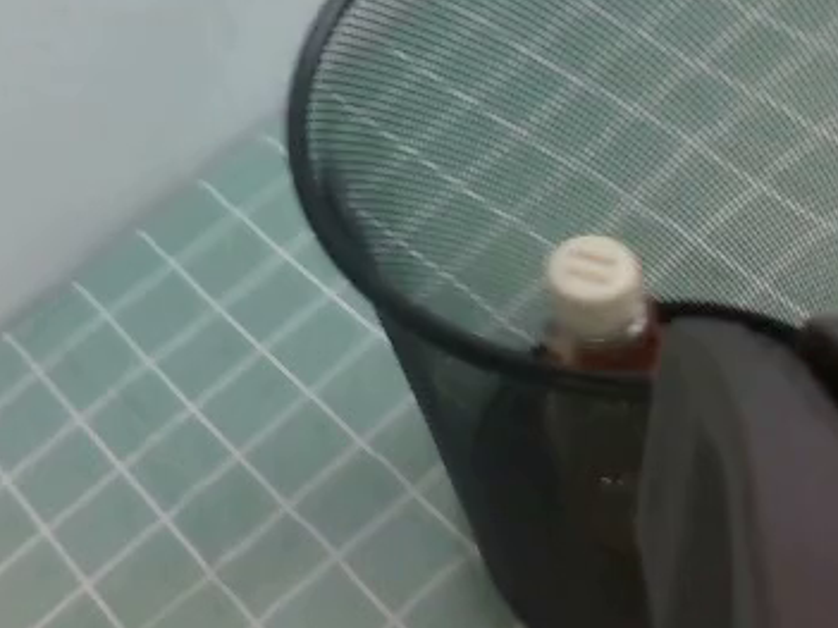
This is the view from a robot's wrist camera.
1. the depth at the white cap at (590, 271)?
[1] 0.49 m
[2] 0.78 m
[3] 1.23 m
1
2. How wide should I open the fingers to get around the white cap at (590, 271)? Round it.
0.03 m
